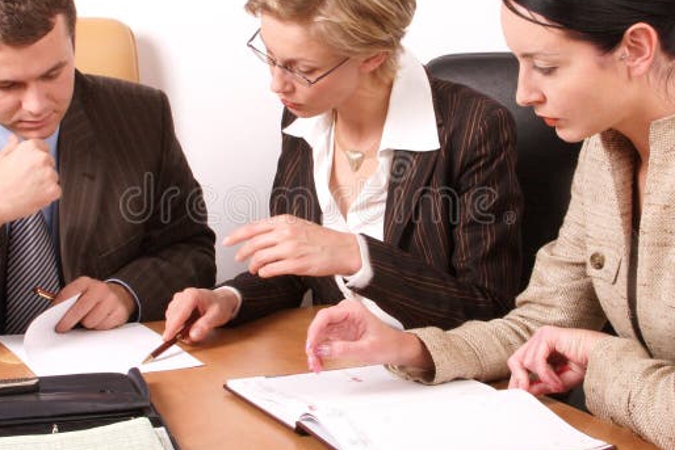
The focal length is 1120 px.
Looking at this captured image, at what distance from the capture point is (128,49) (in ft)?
7.70

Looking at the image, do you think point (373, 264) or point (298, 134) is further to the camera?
point (298, 134)

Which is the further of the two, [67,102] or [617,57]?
[67,102]

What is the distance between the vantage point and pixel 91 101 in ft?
6.92

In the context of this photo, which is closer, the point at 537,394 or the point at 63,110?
the point at 537,394

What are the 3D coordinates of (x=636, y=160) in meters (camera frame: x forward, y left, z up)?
(1.61, -0.43, 0.09)

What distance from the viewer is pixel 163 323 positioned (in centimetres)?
189

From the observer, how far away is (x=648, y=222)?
1.49m

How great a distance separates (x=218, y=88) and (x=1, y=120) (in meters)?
0.80

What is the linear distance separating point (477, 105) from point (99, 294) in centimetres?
74

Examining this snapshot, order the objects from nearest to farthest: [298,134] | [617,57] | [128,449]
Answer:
[128,449] → [617,57] → [298,134]

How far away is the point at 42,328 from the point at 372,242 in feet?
1.73

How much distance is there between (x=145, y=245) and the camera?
7.08ft

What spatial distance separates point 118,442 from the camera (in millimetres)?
1226

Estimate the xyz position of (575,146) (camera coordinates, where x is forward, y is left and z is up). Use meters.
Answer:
(2.25, -0.48, 0.16)

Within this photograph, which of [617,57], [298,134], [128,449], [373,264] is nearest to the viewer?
[128,449]

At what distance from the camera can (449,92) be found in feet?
6.76

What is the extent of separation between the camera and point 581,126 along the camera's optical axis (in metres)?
1.51

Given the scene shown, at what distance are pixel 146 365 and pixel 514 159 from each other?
2.52 feet

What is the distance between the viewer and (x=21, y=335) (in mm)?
1803

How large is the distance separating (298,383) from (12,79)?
2.43 feet

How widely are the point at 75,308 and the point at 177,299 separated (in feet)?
0.55

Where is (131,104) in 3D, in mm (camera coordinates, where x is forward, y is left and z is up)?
(2160, 398, 234)
